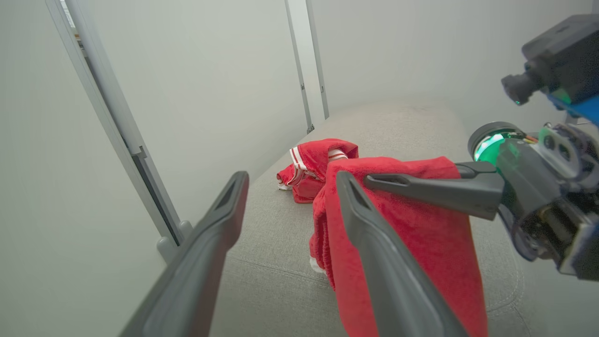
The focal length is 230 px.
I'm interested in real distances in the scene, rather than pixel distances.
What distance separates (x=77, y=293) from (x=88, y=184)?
0.782 feet

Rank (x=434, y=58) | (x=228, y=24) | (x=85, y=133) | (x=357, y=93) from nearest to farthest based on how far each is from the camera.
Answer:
(x=85, y=133), (x=228, y=24), (x=434, y=58), (x=357, y=93)

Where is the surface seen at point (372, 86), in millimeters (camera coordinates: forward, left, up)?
(1149, -365, 378)

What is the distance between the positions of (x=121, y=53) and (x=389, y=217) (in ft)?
2.331

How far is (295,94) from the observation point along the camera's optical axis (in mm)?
1341

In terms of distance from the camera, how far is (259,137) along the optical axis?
3.449 ft

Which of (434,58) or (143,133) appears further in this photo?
(434,58)

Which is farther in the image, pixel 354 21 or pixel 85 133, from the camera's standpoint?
pixel 354 21

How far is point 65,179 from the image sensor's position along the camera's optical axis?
0.453 metres

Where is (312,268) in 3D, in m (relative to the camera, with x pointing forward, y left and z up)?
(0.319, -0.017, -0.150)

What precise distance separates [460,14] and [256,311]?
1177mm

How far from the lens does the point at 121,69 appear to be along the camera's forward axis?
1.796ft

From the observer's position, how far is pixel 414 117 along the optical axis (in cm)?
76.4

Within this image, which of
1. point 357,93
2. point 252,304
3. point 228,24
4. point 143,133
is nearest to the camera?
point 252,304

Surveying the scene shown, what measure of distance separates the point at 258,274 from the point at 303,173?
180 millimetres

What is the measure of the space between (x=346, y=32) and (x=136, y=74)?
36.03 inches

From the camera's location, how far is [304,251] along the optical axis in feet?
1.126

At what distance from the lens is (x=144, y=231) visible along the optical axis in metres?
0.601

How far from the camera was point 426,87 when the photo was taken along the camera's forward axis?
103.2 centimetres

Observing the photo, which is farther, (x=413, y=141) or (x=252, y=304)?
(x=413, y=141)

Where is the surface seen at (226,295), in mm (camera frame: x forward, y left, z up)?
(388, 128, -231)

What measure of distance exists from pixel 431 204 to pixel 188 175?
2.383 feet

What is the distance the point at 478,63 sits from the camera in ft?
2.944
